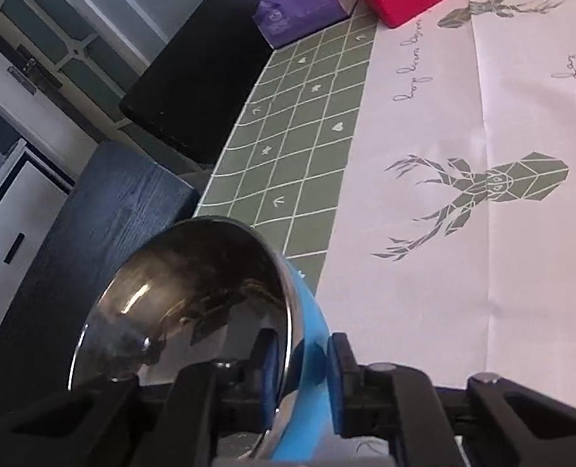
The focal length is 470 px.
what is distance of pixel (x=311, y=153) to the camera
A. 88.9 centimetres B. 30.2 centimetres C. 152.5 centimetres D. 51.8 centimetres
D.
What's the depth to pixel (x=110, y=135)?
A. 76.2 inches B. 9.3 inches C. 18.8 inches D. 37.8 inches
A.
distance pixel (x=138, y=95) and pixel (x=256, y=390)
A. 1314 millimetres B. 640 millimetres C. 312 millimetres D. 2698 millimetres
B.
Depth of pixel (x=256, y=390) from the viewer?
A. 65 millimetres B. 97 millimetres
B.
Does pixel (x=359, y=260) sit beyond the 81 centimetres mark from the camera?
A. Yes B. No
B.
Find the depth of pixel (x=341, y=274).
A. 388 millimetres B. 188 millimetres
A.
